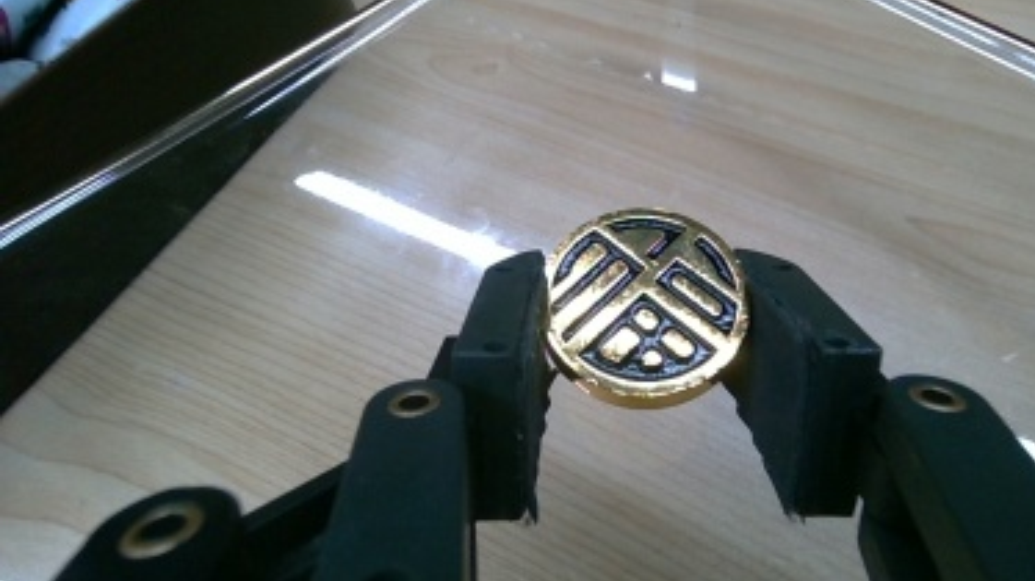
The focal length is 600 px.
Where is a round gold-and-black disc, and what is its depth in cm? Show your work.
Position in the image: (646, 305)
Opposite edges: (648, 208), (648, 405)
Span in the image = 405 - 208 = 197 px
True span ≈ 3.1 cm
Depth = focal length * true span / span in the image = 600 * 3.1 / 197 = 9.4 cm
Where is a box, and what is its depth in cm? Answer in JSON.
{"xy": [150, 76], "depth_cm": 17.0}
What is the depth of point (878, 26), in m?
0.234
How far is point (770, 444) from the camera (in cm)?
8.2
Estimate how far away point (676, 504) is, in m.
0.150
